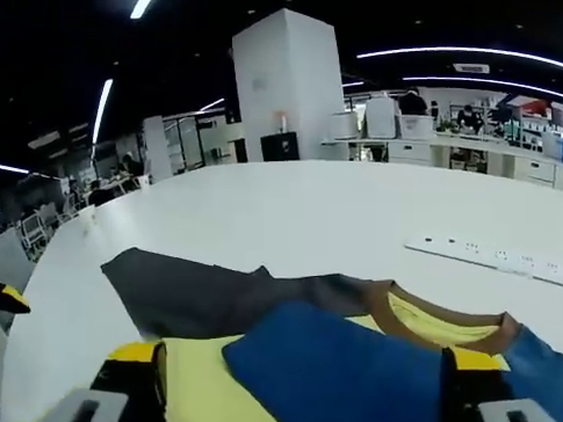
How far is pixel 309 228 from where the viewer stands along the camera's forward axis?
388 millimetres

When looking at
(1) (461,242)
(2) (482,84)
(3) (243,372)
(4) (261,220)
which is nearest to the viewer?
(3) (243,372)

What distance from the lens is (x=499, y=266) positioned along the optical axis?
19.7cm

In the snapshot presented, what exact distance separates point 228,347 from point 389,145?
2207 mm

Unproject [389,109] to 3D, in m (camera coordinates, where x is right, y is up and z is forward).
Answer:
(0.969, 0.963, 1.964)

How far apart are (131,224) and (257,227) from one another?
430 millimetres

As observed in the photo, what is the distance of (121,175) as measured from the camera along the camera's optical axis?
4.246 meters

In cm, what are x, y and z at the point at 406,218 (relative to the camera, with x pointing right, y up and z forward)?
(20.8, -1.0, 36.9)

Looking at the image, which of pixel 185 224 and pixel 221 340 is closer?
pixel 221 340

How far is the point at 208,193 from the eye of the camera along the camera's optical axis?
0.790 metres

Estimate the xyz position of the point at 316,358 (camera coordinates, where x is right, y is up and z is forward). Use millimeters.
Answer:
(23, -103, 147)

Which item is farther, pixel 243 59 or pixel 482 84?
pixel 482 84

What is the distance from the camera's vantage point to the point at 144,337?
19.2 centimetres

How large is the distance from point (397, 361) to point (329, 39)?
11.808 feet

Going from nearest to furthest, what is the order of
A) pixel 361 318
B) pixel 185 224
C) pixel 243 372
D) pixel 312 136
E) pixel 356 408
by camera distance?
pixel 356 408, pixel 243 372, pixel 361 318, pixel 185 224, pixel 312 136

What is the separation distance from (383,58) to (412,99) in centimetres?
199.4

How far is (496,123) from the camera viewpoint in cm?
363.5

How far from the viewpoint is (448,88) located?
15.024 ft

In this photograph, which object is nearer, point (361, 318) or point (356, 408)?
point (356, 408)

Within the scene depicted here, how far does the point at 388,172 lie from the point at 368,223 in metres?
0.422

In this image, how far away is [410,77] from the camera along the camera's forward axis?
4968 mm

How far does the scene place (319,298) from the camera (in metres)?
0.215

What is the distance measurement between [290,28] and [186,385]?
311.8 cm
